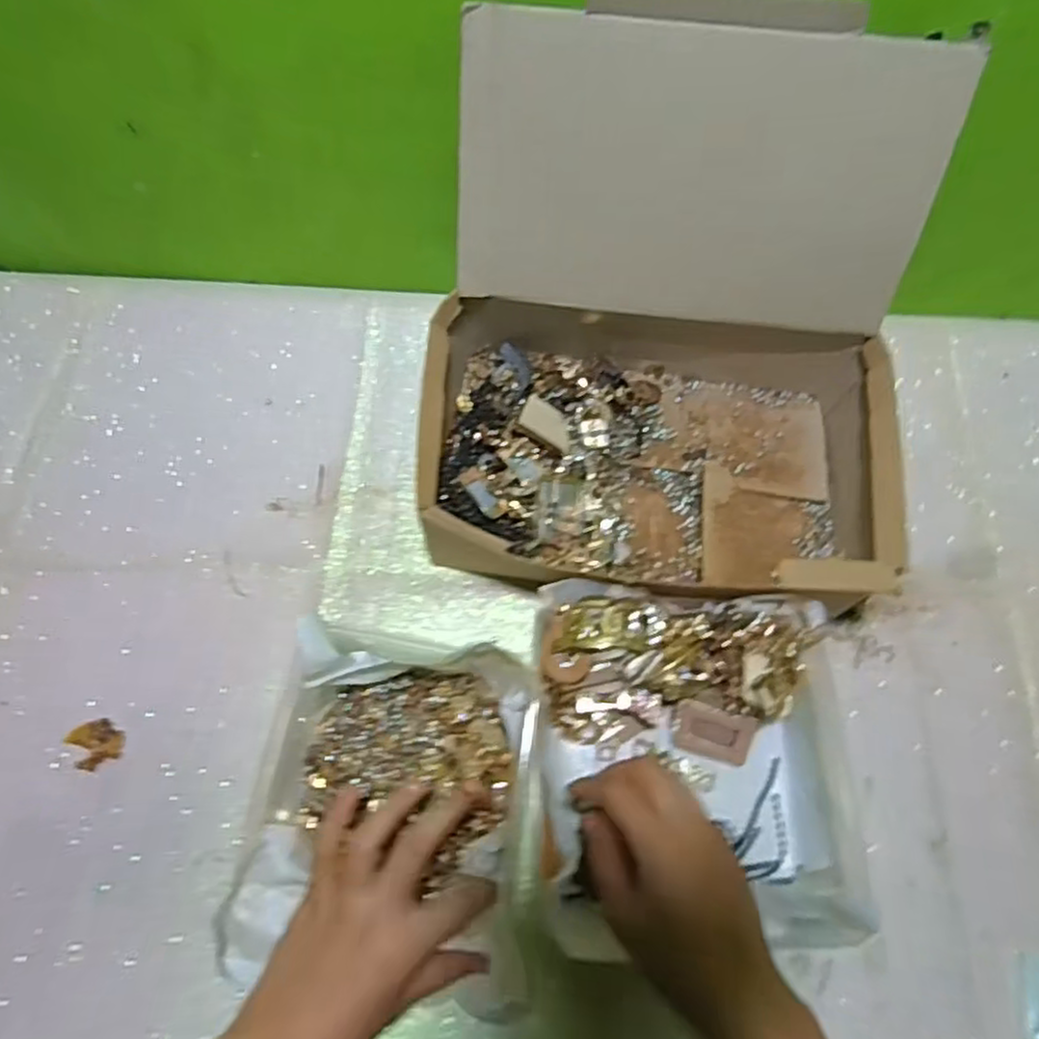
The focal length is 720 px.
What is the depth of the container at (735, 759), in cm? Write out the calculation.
Endpoints: (612, 585), (612, 962)
Physical size ~ 24.7 cm
Apparent size = 962 - 585 = 377 px
Depth = focal length * physical size / apparent size = 720 * 24.7 / 377 = 47.2 cm
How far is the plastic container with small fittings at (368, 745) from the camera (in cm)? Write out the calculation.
Endpoints: (479, 643), (479, 1020)
Physical size ~ 23.1 cm
Apparent size = 1020 - 643 = 377 px
Depth = focal length * physical size / apparent size = 720 * 23.1 / 377 = 44.1 cm
